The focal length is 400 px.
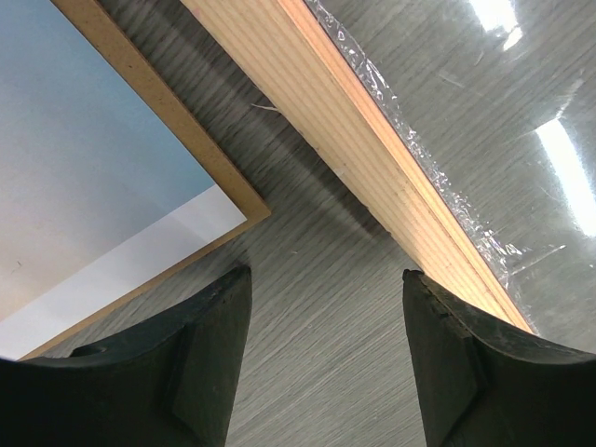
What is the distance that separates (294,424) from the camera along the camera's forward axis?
217 mm

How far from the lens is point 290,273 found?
0.504 ft

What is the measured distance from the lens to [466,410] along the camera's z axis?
0.250 feet

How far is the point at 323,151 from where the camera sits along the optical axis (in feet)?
0.344

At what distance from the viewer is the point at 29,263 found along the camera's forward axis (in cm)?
13.1

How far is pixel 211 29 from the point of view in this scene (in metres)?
0.091

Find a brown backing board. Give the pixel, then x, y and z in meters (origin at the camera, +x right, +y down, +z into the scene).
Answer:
[170, 113], at (-0.033, -0.029, 0.110)

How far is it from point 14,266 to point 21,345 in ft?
0.120

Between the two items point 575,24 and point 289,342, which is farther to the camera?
point 289,342

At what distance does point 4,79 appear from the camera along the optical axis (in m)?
0.101

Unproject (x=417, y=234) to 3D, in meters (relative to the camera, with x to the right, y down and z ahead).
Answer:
(0.038, 0.003, 0.125)

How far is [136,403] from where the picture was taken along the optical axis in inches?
2.52

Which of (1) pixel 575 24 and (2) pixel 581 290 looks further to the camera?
(2) pixel 581 290

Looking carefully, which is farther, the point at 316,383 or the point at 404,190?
the point at 316,383

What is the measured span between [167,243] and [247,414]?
0.117m

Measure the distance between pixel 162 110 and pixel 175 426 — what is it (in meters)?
0.076

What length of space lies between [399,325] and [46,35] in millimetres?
162

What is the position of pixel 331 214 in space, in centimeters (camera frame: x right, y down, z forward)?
(1.2, -0.3, 14.1)
